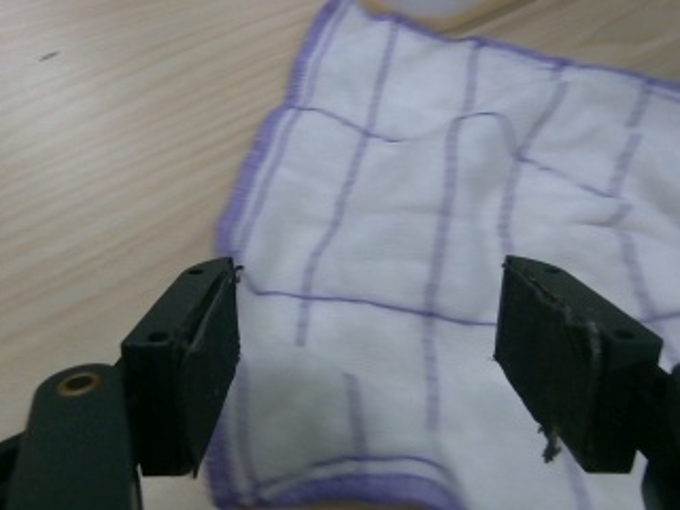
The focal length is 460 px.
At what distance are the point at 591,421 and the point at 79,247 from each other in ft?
0.530

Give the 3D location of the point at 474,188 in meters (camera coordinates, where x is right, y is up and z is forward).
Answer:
(0.057, 0.028, 0.196)

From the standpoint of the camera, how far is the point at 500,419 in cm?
14.5

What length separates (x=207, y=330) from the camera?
0.248 feet

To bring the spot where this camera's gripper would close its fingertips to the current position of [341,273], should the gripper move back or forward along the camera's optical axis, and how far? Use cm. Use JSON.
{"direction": "forward", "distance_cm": 5.4}

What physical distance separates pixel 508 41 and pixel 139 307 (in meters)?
0.235

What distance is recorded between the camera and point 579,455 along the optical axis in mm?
74

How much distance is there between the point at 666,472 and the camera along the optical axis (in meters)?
0.061

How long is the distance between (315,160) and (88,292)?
10.1 cm

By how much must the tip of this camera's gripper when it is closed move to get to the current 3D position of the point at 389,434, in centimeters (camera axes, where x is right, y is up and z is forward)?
(0.6, -4.8, 2.6)

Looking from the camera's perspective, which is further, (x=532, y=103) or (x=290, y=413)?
(x=532, y=103)

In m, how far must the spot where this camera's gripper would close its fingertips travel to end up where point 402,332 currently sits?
0.050

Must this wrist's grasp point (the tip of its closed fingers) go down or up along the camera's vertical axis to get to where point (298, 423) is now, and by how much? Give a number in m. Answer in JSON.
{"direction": "down", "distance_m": 0.044}

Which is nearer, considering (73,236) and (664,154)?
(73,236)

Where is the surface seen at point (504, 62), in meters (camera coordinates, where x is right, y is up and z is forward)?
(0.088, 0.103, 0.245)

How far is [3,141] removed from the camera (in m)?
0.183

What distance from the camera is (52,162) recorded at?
180mm

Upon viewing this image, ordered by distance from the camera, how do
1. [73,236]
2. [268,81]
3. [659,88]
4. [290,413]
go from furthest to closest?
[659,88] → [268,81] → [73,236] → [290,413]

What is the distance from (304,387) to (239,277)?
45 mm

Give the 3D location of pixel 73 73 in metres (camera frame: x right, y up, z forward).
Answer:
(-0.123, 0.084, 0.208)

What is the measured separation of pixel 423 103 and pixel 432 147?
0.098 ft

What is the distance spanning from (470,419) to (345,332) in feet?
0.157

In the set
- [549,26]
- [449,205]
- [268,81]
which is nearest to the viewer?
[449,205]

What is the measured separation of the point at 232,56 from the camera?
0.744ft

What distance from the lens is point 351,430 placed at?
0.138 metres

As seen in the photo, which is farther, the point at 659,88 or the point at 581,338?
the point at 659,88

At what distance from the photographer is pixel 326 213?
7.11 inches
